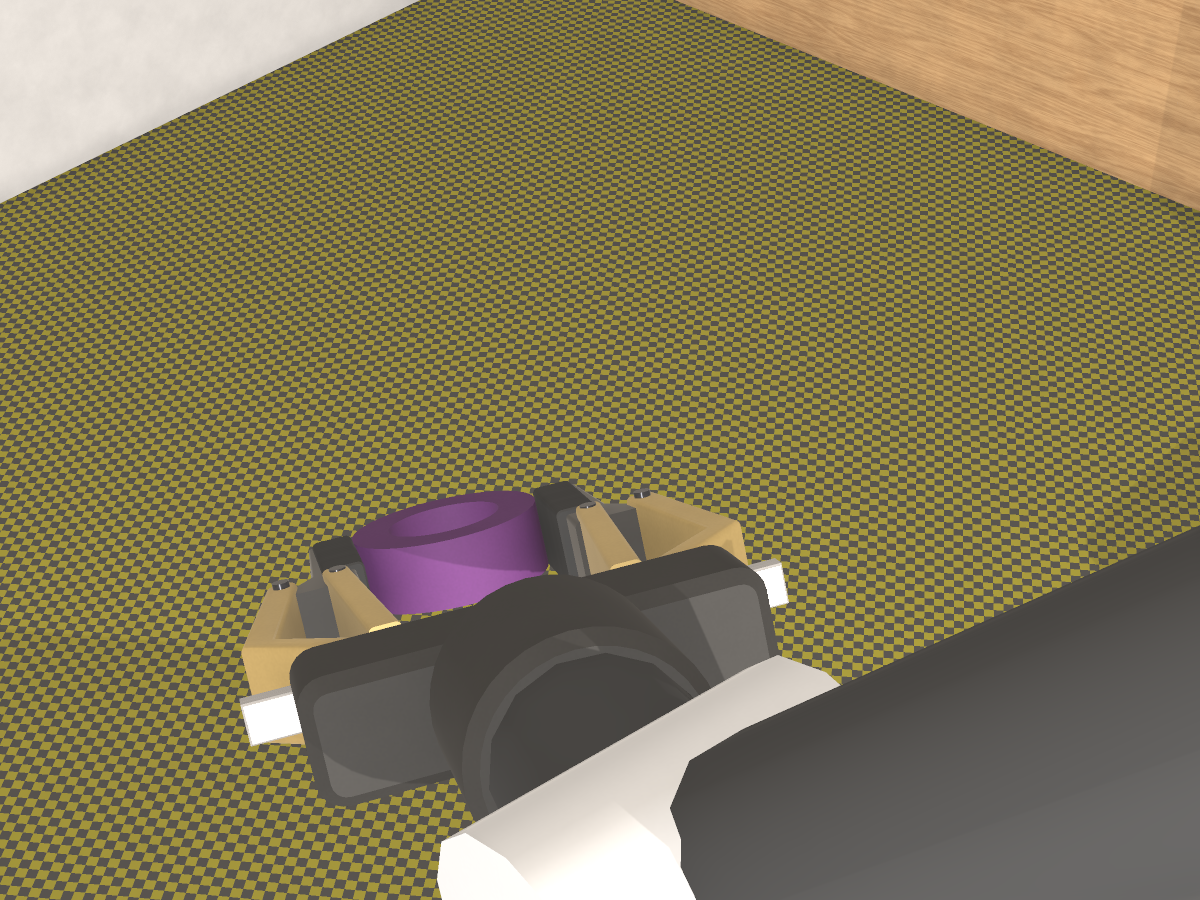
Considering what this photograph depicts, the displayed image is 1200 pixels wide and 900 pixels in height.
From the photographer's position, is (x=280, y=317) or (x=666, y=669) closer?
(x=666, y=669)

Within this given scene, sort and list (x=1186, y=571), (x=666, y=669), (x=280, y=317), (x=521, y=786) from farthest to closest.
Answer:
(x=280, y=317)
(x=666, y=669)
(x=521, y=786)
(x=1186, y=571)

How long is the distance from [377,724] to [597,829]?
14.1 cm

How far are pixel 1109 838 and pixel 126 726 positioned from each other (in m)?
2.01

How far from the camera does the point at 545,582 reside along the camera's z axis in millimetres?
418

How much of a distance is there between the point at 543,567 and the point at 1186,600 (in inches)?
13.41

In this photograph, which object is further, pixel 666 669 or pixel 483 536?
pixel 483 536

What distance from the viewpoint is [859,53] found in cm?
318.3

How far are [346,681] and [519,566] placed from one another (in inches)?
5.28

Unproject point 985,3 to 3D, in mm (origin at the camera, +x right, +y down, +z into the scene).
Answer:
(571, -661, 2963)

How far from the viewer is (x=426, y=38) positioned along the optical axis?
131.09 inches

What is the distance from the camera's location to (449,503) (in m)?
0.58

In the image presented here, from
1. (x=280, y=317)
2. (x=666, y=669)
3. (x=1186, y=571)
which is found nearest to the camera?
(x=1186, y=571)

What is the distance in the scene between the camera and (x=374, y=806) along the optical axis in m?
2.06

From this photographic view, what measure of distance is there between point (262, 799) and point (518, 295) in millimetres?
924

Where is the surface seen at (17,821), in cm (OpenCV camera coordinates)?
(-59.8, 38.1, 205.5)

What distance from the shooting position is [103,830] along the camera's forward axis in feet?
6.70

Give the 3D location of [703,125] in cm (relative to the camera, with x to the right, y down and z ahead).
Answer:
(16.0, -50.2, 309.3)

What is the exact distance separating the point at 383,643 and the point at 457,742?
0.06 m

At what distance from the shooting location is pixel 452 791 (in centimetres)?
207.3

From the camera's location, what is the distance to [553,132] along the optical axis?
121.54 inches

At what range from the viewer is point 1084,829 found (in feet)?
0.80
